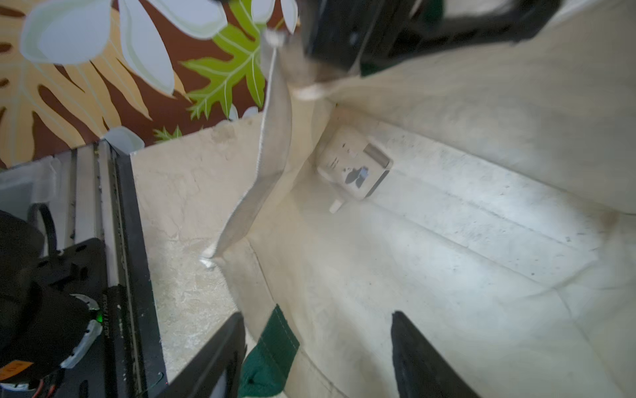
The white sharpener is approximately 8.1 centimeters in width.
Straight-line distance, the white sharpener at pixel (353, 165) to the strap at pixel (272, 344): 19.7 centimeters.
